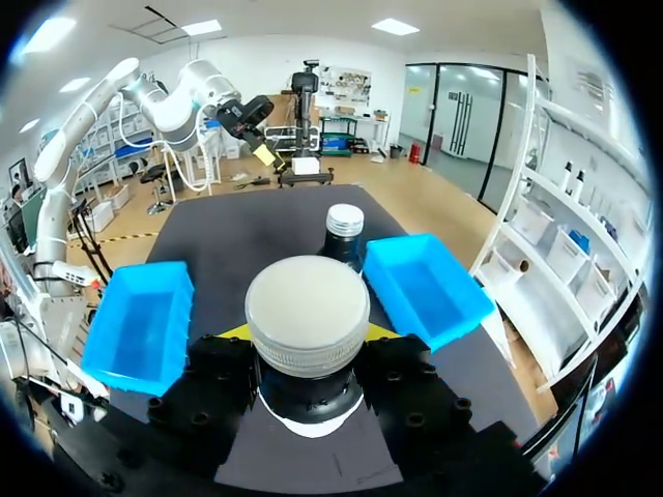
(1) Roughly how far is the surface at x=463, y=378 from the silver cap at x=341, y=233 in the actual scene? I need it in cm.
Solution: Estimated: 31.2 centimetres.
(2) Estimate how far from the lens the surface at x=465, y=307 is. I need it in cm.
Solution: About 33.8 centimetres.
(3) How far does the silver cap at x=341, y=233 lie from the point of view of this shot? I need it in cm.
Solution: About 23.3 centimetres.
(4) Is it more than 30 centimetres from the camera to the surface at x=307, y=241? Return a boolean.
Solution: True
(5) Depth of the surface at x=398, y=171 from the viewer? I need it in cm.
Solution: 345.9 centimetres, roughly.
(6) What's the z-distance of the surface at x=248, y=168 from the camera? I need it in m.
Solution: That's 3.154 metres.
